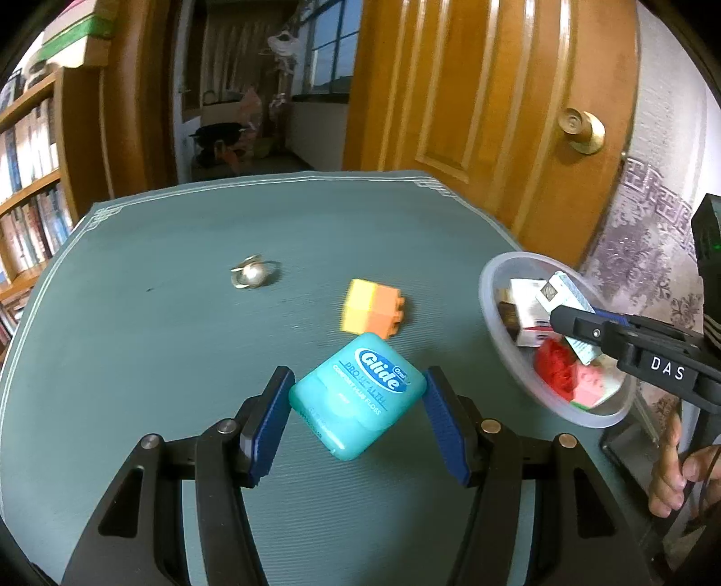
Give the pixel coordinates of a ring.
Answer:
(253, 273)

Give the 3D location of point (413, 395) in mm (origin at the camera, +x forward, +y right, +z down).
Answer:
(104, 23, 38)

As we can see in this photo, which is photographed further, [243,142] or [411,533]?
[243,142]

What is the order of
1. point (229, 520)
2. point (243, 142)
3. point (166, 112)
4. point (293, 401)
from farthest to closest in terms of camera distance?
point (243, 142) → point (166, 112) → point (293, 401) → point (229, 520)

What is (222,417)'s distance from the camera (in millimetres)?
157

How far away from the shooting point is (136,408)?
5.63 inches

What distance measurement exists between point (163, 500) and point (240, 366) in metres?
0.15

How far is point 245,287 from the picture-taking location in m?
0.25

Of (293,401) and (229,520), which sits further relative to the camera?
(293,401)

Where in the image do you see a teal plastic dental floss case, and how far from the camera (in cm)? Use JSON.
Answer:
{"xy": [358, 397], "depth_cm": 10.2}

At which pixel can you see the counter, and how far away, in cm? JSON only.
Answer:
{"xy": [180, 338], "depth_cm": 19.4}

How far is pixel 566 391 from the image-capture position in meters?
0.17

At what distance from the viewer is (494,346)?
0.24 metres

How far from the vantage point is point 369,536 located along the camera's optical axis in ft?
0.38

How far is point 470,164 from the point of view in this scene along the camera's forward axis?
50.2 centimetres

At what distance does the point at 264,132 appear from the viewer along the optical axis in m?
3.37

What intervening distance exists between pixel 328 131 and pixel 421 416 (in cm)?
283.8

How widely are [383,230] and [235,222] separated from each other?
200 mm

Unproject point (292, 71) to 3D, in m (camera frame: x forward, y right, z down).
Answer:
(2.812, -0.888, -3.206)

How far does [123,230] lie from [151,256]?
12.5cm
